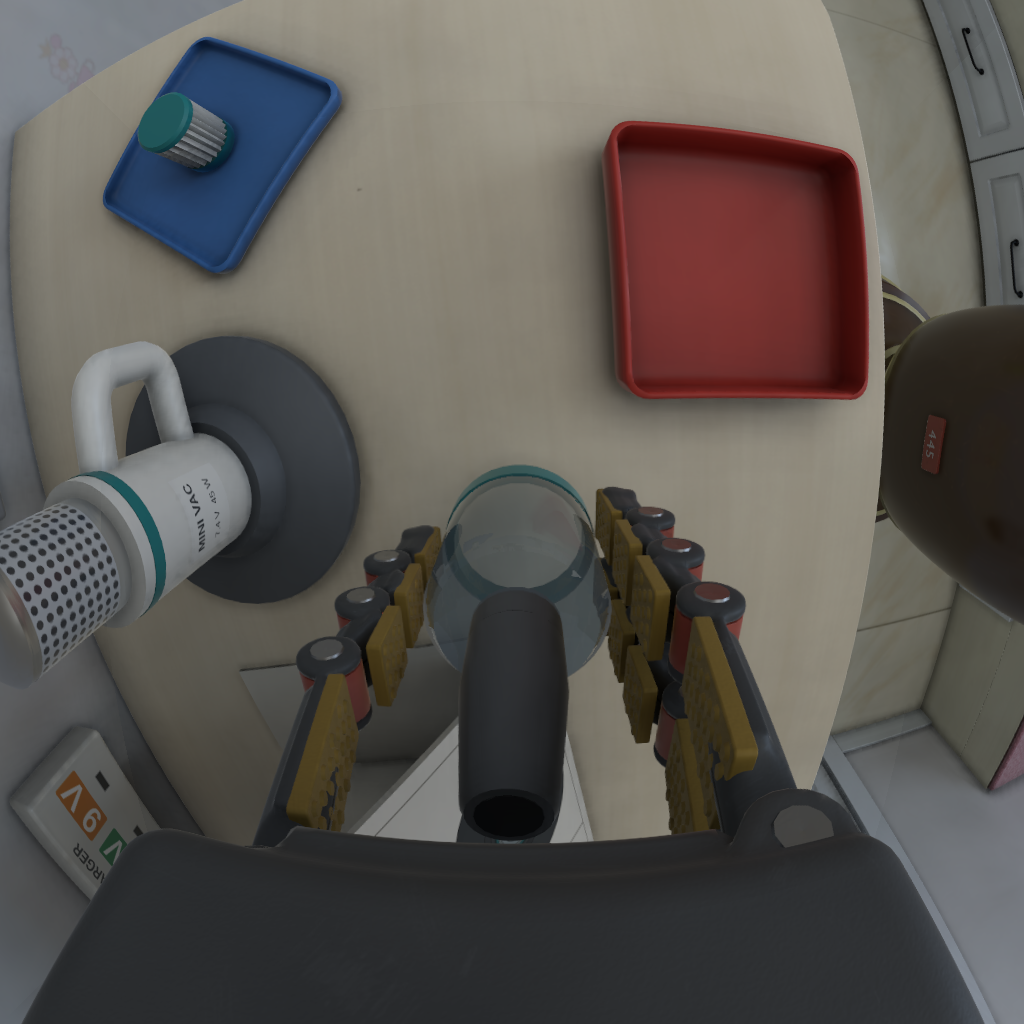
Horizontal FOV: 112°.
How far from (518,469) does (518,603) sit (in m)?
0.072

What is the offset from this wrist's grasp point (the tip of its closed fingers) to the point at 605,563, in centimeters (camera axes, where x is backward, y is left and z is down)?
(-1.1, -3.1, -0.2)

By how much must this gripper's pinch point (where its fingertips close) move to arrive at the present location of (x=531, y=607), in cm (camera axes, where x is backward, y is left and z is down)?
(4.0, -0.3, 0.4)

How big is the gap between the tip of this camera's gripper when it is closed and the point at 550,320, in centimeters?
12.1

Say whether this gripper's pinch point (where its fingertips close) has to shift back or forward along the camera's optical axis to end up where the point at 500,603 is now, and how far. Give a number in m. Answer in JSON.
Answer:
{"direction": "back", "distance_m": 0.038}

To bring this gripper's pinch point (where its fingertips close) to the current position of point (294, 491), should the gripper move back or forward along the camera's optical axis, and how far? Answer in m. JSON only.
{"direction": "forward", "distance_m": 0.065}

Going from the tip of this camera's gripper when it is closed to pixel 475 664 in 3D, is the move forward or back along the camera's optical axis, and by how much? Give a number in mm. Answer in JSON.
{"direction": "back", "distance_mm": 58}

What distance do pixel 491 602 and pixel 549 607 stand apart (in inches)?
0.59

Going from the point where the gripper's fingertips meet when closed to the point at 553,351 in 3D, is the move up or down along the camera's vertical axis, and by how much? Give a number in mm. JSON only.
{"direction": "up", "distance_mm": 92}

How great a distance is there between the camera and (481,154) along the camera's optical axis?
0.654 feet

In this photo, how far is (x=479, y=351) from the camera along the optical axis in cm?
23.0

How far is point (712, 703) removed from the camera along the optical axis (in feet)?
0.246

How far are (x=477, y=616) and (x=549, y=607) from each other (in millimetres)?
19

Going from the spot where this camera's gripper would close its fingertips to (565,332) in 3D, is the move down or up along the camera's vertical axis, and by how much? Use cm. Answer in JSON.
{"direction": "up", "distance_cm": 10.1}

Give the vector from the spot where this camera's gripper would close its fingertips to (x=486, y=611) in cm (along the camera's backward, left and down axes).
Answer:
(3.8, 0.8, 0.5)

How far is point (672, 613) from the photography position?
114mm

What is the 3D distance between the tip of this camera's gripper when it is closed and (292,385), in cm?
14.0

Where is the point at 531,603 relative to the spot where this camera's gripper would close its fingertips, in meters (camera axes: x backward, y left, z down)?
(0.038, -0.003, 0.003)

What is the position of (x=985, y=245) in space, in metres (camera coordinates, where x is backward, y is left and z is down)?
(-0.789, -1.166, -0.656)

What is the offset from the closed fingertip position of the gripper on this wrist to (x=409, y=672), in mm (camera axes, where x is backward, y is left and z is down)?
(-114, 60, 71)
